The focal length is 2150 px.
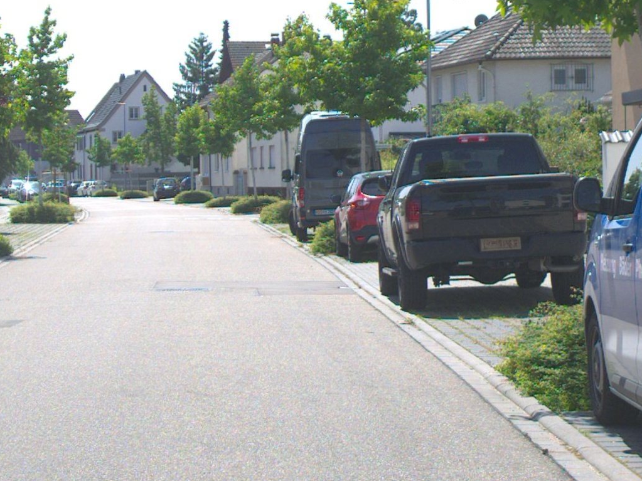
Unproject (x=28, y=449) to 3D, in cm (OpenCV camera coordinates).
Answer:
(-161, 115, 1183)

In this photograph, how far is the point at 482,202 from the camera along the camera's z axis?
22981mm

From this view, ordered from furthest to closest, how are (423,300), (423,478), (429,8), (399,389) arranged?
(429,8) > (423,300) > (399,389) > (423,478)

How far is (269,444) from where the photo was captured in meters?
12.1

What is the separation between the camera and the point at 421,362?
686 inches

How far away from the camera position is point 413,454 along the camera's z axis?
38.1 ft

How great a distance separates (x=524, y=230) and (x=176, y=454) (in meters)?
11.8

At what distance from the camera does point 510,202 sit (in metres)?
22.9

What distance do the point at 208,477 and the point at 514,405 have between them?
4.00 metres

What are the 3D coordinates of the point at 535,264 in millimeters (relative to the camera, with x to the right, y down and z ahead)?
(2279, 253, 22955)

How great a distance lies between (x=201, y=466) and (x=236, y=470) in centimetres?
24

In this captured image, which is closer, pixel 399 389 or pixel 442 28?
pixel 399 389

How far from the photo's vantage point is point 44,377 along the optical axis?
623 inches

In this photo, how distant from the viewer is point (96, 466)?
435 inches

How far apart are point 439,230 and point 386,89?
19847 mm

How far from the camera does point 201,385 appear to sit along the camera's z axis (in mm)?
15224

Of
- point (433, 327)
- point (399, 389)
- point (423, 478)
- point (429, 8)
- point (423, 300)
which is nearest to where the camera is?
point (423, 478)

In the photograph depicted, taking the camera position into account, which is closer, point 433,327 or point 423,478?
point 423,478

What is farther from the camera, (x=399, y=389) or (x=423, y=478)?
(x=399, y=389)

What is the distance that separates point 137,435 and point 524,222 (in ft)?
36.7

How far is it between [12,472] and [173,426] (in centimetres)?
203

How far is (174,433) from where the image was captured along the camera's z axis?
12465mm

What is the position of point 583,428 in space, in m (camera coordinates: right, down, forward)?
(1.54, 1.09, 12.71)
